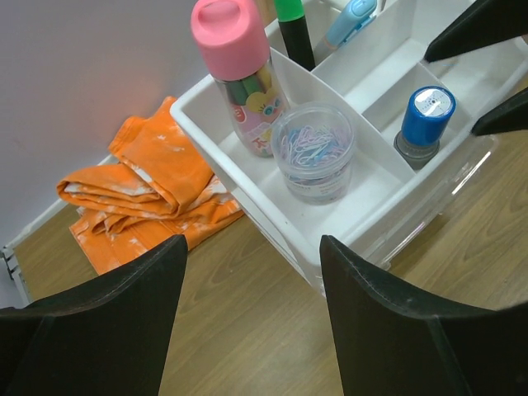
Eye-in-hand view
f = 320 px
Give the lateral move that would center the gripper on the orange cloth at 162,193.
14.0 cm left
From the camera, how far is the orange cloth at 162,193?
45.4 cm
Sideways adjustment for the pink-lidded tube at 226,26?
1.6 cm left
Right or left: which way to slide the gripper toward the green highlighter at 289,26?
right
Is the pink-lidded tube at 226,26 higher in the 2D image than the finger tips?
yes
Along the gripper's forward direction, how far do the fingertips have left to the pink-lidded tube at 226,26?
11.2 cm
